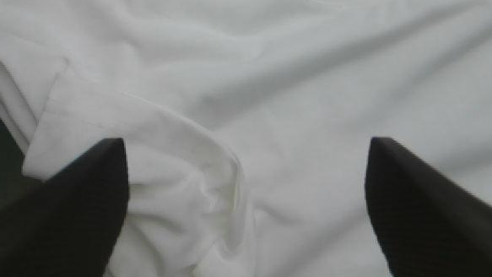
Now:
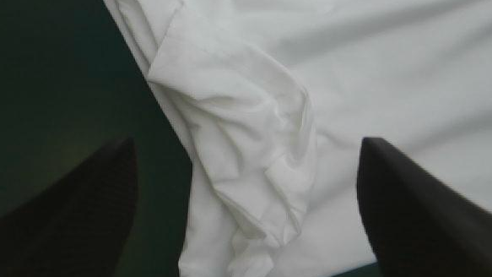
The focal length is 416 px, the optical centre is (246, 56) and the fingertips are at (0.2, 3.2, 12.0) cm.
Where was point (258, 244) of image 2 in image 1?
out of view
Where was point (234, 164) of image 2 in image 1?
[152, 267]
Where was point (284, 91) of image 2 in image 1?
[211, 160]
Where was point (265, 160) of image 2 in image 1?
[192, 255]
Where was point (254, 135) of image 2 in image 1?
[174, 228]
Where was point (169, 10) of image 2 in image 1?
[49, 75]
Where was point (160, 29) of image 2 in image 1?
[38, 102]
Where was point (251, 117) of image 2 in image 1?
[169, 204]
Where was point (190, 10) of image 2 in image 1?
[79, 71]
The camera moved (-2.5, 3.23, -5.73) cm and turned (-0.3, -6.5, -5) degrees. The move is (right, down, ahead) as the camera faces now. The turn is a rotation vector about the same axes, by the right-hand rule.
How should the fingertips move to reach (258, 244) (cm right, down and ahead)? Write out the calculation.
In image 1: out of view, so can't triangulate
Depth ≈ 30.0 cm
Right of the camera ≈ 0.8 cm
Down from the camera ≈ 13.4 cm
From the fingertips = (right, down, depth) - fingertips = (0.8, 13.4, 30.0) - (0.2, 3.2, 12.0) = (0.6, 10.2, 18.0) cm
Would the fingertips close on that exact spot? no
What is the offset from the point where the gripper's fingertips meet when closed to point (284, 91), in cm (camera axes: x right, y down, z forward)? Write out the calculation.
In image 1: (211, 160)
Lens distortion: small
Without the rotation = (211, 160) rotated by (0.3, 6.5, 5) degrees = (249, 156)
Shift in y = 156 - 91 = 65 px
Pixels from centre = 156 - 56 = 100 px
Depth = (focal length * move down - pixels from centre * move ahead) / shift = (416 * 3.23 - 100 * (-5.73)) / 65 = (1343.68 - (-573)) / 65 = 1916.68 / 65 = 29.5 cm
Right of the camera = (x - centre x) * depth / focal length = (284 - 246) * 29.5 / 416 = 2.7 cm
Down from the camera = (y - centre y) * depth / focal length = (91 - 56) * 29.5 / 416 = 2.5 cm
From the fingertips = (right, down, depth) - fingertips = (2.7, 2.5, 29.5) - (0.2, 3.2, 12.0) = (2.5, -0.7, 17.5) cm
Would the fingertips close on that exact spot? no
